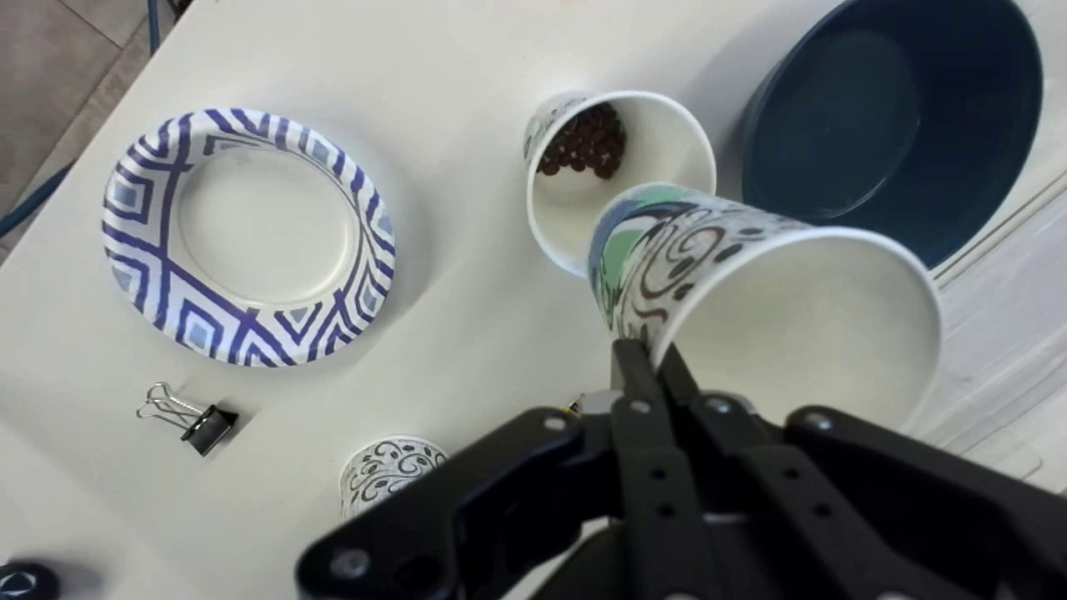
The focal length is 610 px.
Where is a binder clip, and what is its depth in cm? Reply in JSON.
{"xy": [207, 430], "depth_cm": 40.8}
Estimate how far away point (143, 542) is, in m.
0.456
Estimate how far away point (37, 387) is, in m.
0.388
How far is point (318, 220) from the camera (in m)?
0.367
